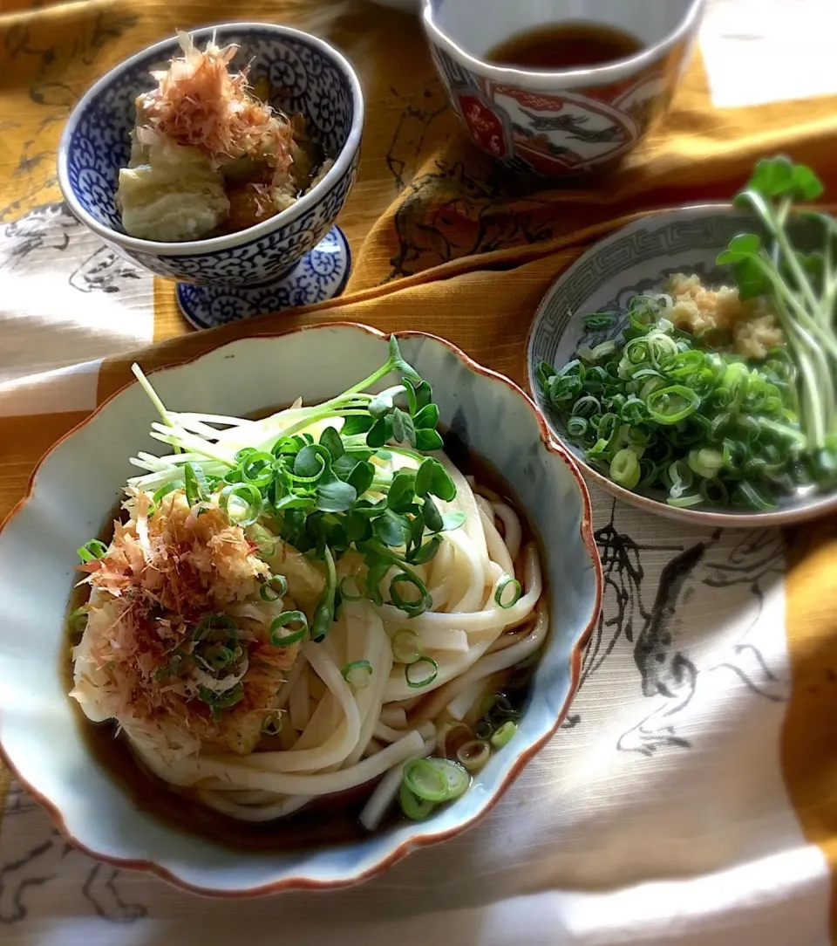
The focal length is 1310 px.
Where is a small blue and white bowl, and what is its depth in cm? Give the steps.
Location: (261, 247)
Endpoints: (64, 136), (341, 204)
Size in the image = √((341 - 64)² + (204 - 136)²) = 285 px
Real size ≈ 11.1 cm
Distance from the camera = focal length · real size / size in the image = 1310 · 11.1 / 285 = 51.0 cm
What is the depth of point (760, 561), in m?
0.455
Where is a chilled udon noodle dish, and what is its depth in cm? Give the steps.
Location: (312, 607)
Endpoints: (74, 630), (539, 585)
Size in the image = √((539 - 74)² + (630 - 585)²) = 467 px
Real size ≈ 14.5 cm
Distance from the camera = focal length · real size / size in the image = 1310 · 14.5 / 467 = 40.7 cm
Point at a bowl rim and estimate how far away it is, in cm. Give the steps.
Location: (241, 234)
Endpoints: (65, 200), (363, 94)
Size in the image = √((363 - 65)² + (200 - 94)²) = 316 px
Real size ≈ 11.6 cm
Distance from the camera = focal length · real size / size in the image = 1310 · 11.6 / 316 = 48.1 cm
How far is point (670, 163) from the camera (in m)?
0.535
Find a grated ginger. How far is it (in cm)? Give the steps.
Location: (724, 315)
Endpoints: (666, 289), (784, 342)
Size in the image = √((784 - 666)² + (342 - 289)²) = 129 px
Real size ≈ 5.0 cm
Distance from the camera = focal length · real size / size in the image = 1310 · 5.0 / 129 = 50.8 cm
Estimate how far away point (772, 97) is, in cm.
57.0
